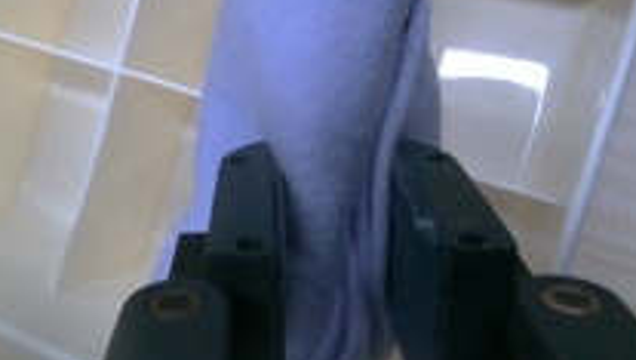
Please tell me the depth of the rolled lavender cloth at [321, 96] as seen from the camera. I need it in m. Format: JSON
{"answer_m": 0.09}

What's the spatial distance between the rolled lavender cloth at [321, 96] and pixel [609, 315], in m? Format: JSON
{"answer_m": 0.04}

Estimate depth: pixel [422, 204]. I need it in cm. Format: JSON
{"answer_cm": 8}

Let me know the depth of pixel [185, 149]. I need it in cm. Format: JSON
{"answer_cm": 22}

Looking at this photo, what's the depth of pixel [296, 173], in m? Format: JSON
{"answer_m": 0.09}

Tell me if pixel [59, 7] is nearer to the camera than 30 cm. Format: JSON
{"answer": true}

